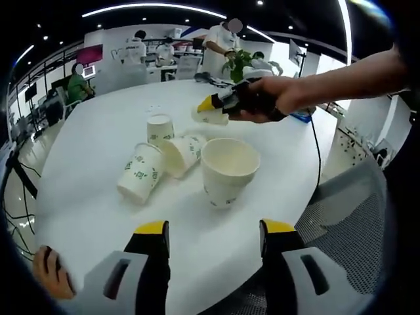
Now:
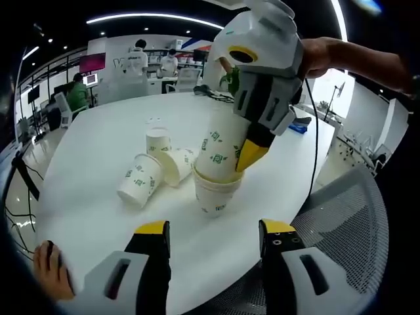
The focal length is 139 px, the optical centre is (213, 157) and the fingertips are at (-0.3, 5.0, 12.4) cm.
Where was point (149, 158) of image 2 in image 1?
[151, 147]
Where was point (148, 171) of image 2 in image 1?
[149, 162]
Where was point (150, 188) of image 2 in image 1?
[152, 181]
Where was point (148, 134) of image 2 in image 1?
[149, 122]
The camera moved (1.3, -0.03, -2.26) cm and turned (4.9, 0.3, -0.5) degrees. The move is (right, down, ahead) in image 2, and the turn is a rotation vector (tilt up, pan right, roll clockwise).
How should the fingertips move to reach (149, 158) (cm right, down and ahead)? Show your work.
Same point in image 1: (151, 147)
Lens distortion: small
With the camera's turn undone = (151, 147) rotated by (-4.9, -0.3, 0.5) degrees = (150, 158)
Shift in x = 150 - 149 = 1 px, too small to triangulate
Depth by eye: about 23.7 cm
Right of the camera: about -11.6 cm
Down from the camera: about 0.1 cm
Offset = (right, down, depth) - fingertips = (-11.6, 0.1, 23.7) - (-0.3, 5.0, 12.4) = (-11.3, -4.9, 11.3) cm
Is that point where the fingertips would close? no
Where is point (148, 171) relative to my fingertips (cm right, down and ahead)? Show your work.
Same point in image 1: (149, 162)
Lens distortion: small
With the camera's turn undone = (149, 162) rotated by (-4.9, -0.3, 0.5) degrees = (148, 173)
Shift in y = 173 - 171 = 2 px, too small to triangulate
Depth by eye: about 22.2 cm
Right of the camera: about -11.2 cm
Down from the camera: about 2.4 cm
Offset = (right, down, depth) - fingertips = (-11.2, 2.4, 22.2) - (-0.3, 5.0, 12.4) = (-10.9, -2.6, 9.8) cm
Is that point where the fingertips would close? no
